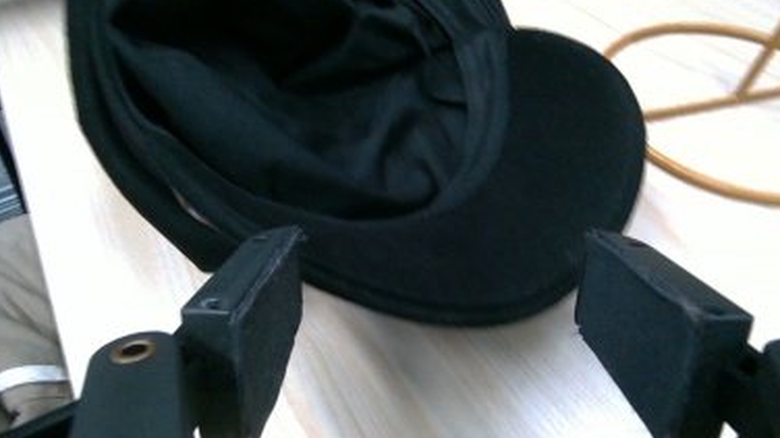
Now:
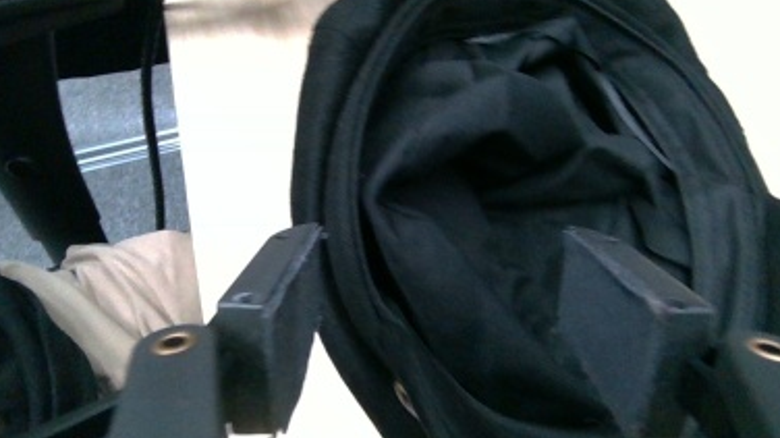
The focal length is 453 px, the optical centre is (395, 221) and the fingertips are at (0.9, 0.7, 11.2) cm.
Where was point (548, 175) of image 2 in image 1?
[336, 48]
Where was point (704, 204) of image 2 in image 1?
[470, 52]
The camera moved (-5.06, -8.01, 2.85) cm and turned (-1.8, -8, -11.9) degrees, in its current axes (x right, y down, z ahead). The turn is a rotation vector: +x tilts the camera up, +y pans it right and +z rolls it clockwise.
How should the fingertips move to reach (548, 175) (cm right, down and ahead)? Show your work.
Same point in image 1: (336, 48)
Lens distortion: small
Corrected for the turn = (336, 48) rotated by (1.8, 8, 11.9) degrees = (437, 30)
Shift in y = 30 - 175 = -145 px
Pixels from centre = 30 - 221 = -191 px
Depth = (focal length × move down - pixels from centre × move ahead) / shift = (453 × (-8.01) - (-191) × 2.85) / (-145) = (-3628.53 - (-544.35)) / (-145) = -3084.18 / (-145) = 21.3 cm
Right of the camera = (x - centre x) × depth / focal length = (548 - 395) × 21.3 / 453 = 7.2 cm
Down from the camera = (y - centre y) × depth / focal length = (175 - 221) × 21.3 / 453 = -2.2 cm
Offset = (right, down, depth) - fingertips = (7.2, -2.2, 21.3) - (0.9, 0.7, 11.2) = (6.3, -2.9, 10.1) cm
Is that point where the fingertips would close? no
